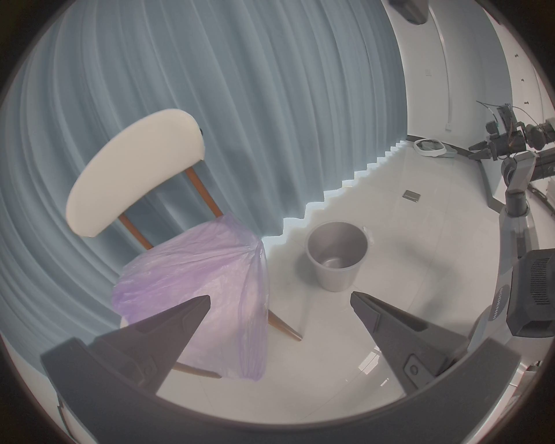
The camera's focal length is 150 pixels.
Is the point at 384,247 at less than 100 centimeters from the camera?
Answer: Yes.
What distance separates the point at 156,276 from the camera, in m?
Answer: Around 0.250 meters.
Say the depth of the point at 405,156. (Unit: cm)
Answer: Around 122.6 centimeters.
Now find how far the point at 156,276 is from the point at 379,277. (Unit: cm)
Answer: Around 78.4 centimeters.
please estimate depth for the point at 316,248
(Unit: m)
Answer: Around 0.614 meters.
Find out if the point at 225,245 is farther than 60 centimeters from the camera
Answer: No.
